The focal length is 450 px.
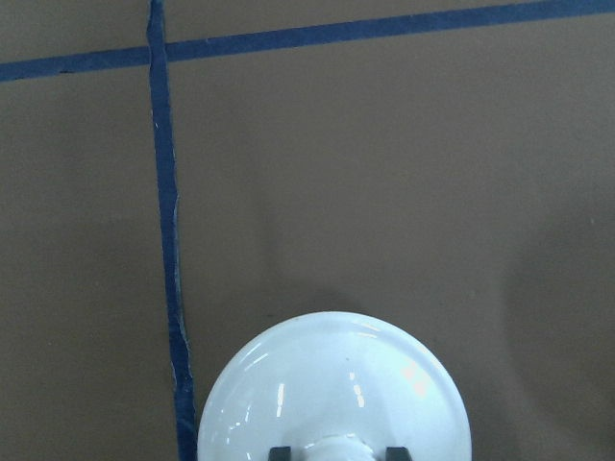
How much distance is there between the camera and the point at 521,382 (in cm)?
20.7

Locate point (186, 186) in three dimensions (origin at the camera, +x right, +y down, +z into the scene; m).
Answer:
(-0.059, -0.022, 0.217)

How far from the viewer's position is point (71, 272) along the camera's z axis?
8.48 inches

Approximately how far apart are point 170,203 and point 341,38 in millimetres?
117

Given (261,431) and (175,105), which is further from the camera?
(175,105)

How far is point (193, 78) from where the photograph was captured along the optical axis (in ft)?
0.726

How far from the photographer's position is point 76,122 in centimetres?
22.1

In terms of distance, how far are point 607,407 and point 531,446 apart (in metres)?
0.040

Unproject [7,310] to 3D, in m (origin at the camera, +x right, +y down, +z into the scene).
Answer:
(-0.145, 0.038, 0.215)

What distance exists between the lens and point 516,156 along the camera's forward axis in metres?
0.215

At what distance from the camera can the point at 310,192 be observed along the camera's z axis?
21.6 cm

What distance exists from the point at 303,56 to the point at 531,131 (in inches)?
4.62

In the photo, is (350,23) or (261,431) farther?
(350,23)

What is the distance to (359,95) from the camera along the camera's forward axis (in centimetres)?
21.9

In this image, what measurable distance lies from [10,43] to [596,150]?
0.296 meters

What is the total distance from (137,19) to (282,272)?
14.7 cm

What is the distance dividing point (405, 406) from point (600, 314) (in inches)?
4.15

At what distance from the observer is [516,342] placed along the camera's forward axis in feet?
0.683

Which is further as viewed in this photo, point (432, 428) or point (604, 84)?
point (604, 84)

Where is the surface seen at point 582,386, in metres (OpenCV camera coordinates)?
(0.128, 0.072, 0.206)

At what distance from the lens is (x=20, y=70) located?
0.224 metres
